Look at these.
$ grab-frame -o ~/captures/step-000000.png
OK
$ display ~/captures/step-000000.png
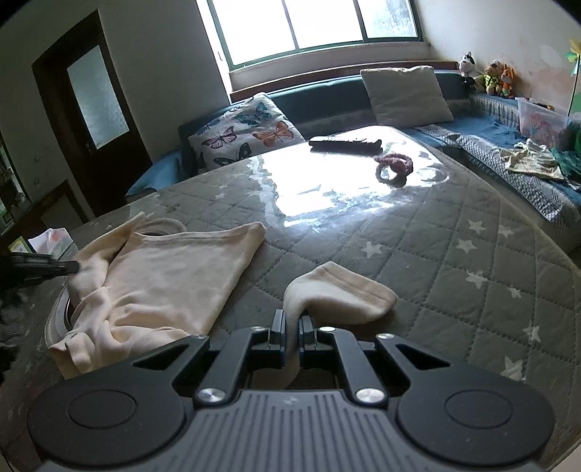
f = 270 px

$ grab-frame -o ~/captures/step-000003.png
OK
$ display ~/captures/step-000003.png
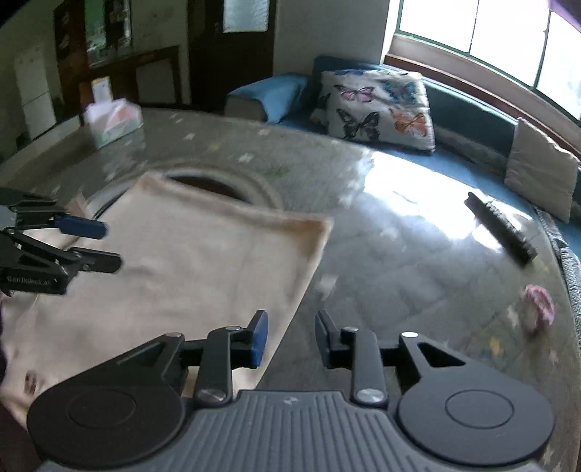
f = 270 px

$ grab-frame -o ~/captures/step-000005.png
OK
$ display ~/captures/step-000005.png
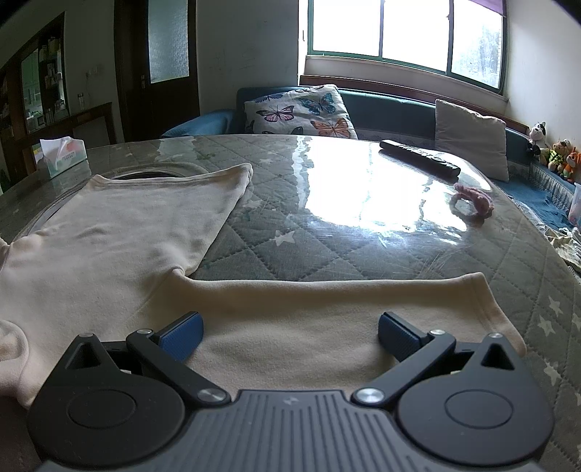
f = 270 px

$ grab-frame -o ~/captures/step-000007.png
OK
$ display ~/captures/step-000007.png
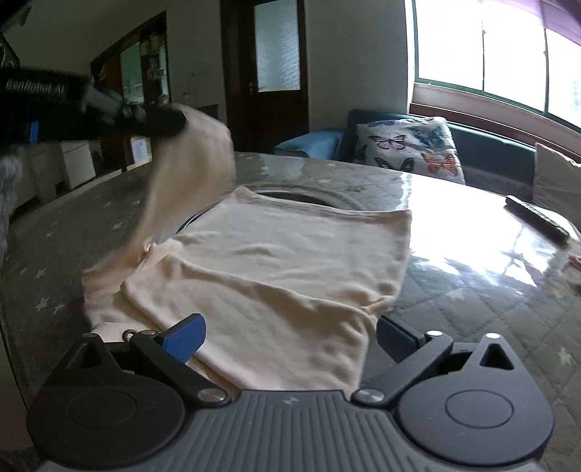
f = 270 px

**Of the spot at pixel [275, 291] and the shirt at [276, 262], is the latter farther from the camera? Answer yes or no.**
Yes

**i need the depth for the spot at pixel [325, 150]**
Approx. 1.500 m

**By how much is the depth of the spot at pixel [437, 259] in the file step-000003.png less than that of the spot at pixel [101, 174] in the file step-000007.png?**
3.213 m

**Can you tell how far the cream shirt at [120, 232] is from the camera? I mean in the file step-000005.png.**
Approx. 0.244 m

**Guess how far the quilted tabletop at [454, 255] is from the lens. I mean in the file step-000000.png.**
Approx. 0.235 m

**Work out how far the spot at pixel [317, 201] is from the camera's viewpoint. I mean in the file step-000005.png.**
Approx. 0.295 m

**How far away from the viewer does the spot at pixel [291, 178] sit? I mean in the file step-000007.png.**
Approx. 0.515 m

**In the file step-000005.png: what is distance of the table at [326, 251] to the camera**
Approx. 0.222 m

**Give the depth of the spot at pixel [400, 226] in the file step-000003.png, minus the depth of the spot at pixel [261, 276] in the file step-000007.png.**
0.060 m

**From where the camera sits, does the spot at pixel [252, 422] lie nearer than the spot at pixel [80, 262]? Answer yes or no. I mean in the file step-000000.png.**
Yes

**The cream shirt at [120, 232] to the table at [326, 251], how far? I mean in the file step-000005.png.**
Approx. 0.211 m

